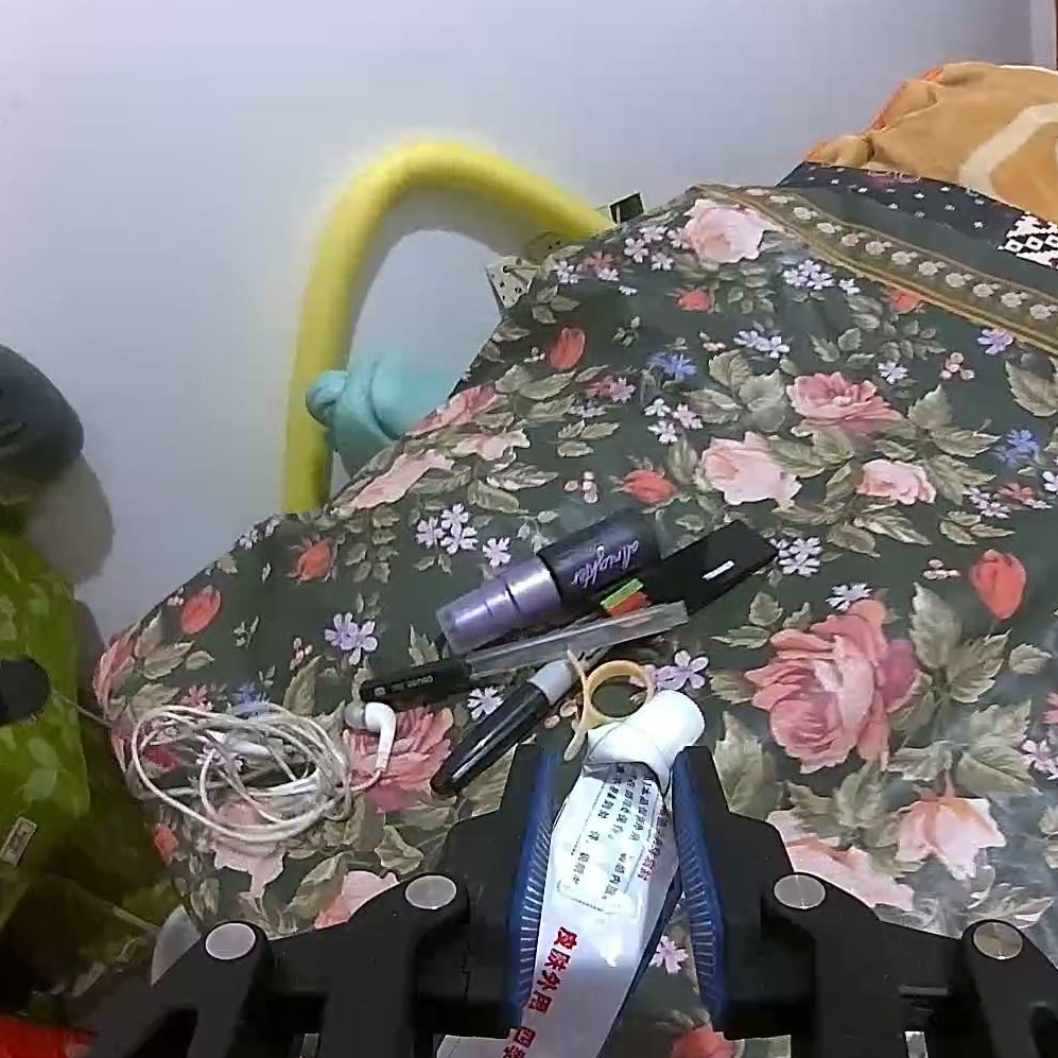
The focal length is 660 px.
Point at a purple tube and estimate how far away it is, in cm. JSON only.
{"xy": [559, 583], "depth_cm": 24.1}
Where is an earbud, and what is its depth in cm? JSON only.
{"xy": [377, 717], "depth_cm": 24.0}
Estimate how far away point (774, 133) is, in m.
1.052
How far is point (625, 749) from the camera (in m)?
0.118
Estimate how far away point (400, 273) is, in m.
0.825
